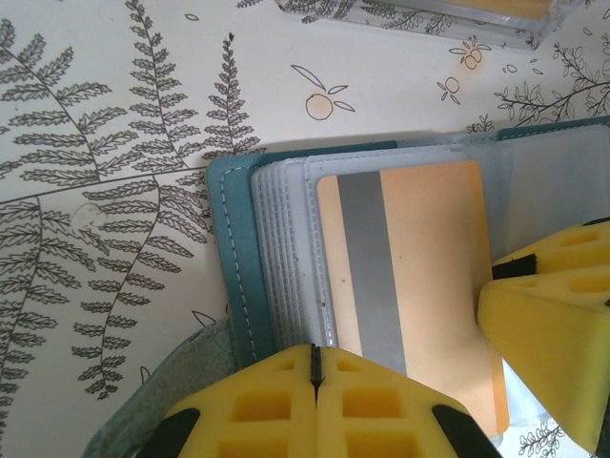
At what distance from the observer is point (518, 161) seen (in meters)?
0.129

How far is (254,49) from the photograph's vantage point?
10.2 cm

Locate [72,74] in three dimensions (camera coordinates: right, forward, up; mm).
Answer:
(-55, 86, 36)

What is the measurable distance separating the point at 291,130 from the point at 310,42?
27 mm

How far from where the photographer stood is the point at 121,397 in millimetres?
88

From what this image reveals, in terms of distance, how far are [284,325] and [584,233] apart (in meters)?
0.097

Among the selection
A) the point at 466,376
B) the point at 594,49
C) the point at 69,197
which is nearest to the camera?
the point at 69,197

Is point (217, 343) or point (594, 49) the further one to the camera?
point (594, 49)

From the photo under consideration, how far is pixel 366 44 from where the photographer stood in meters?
0.115

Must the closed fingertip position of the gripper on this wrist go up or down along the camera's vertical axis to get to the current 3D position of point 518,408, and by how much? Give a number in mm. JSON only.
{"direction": "down", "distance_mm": 27}

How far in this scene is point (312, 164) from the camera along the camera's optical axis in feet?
0.311

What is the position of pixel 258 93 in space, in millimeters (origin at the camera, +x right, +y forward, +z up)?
(-14, 102, 37)

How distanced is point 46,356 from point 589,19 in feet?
0.740

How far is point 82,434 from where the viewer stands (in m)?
0.085

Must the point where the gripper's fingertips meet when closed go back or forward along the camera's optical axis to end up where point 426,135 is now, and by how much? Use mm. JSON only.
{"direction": "forward", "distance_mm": 29}

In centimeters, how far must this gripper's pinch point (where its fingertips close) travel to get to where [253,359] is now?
1.6

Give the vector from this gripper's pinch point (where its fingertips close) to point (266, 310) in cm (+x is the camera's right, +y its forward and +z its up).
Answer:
(-1.2, 0.2, 1.4)

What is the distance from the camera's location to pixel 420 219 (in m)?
0.105

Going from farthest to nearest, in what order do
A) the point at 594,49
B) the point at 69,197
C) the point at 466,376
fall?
the point at 594,49 > the point at 466,376 > the point at 69,197

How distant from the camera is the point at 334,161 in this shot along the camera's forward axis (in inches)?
3.80

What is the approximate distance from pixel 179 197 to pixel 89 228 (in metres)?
0.022

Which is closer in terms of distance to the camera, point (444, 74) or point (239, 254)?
point (239, 254)

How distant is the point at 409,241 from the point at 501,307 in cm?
3.0

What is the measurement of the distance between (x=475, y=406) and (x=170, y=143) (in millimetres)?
114

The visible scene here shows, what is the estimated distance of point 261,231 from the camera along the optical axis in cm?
9.3

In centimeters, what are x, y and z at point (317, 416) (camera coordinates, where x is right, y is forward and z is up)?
(0.2, 6.1, -3.1)
